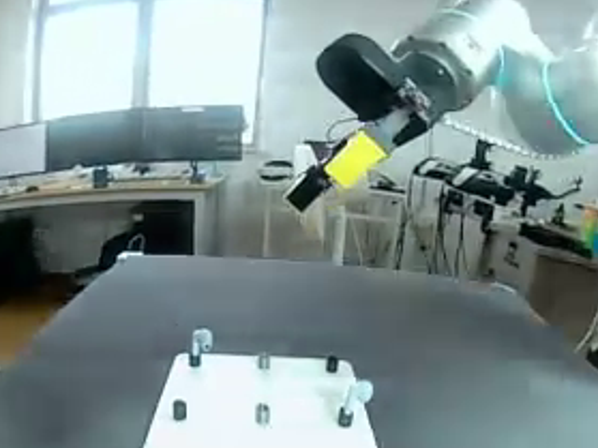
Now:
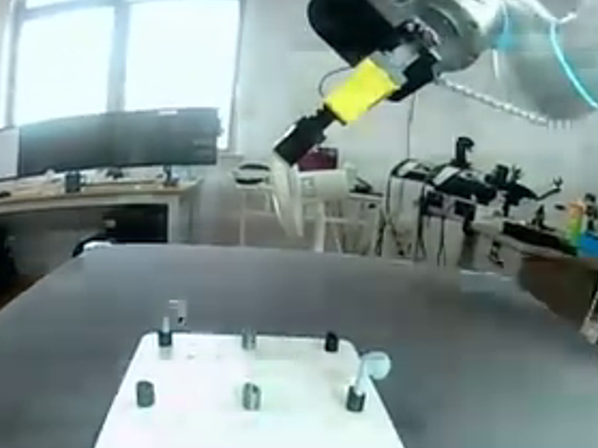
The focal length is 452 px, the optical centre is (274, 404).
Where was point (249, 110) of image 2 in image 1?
[273, 107]
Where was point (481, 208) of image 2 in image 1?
[499, 209]
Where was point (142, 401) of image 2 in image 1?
[178, 416]
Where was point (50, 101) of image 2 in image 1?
[76, 96]
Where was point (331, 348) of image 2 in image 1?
[331, 369]
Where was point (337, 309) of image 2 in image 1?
[350, 325]
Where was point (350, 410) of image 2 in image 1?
[341, 425]
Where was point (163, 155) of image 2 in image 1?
[189, 151]
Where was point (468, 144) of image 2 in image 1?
[487, 145]
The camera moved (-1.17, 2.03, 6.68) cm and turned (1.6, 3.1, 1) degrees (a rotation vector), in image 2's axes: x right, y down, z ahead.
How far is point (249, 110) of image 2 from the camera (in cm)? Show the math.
In image 1: (273, 107)
Lens distortion: too large to triangulate
Depth by eye ~ 221.1 cm
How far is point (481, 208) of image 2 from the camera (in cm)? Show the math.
In image 1: (499, 209)
Lens distortion: too large to triangulate
Depth by eye ~ 161.0 cm
